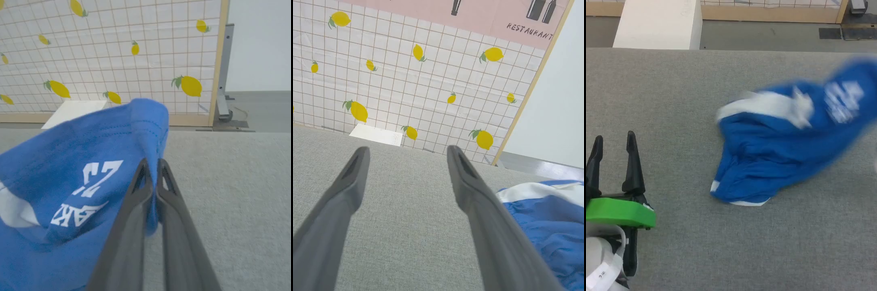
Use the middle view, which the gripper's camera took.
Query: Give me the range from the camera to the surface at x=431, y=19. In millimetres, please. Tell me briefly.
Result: I'd say 694mm.
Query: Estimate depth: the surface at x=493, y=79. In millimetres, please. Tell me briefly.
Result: 822mm from the camera.
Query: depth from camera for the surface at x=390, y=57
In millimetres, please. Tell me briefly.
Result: That's 740mm.
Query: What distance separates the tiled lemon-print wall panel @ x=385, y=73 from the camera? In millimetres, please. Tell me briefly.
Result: The depth is 768mm.
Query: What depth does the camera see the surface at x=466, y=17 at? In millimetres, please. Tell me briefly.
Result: 706mm or so.
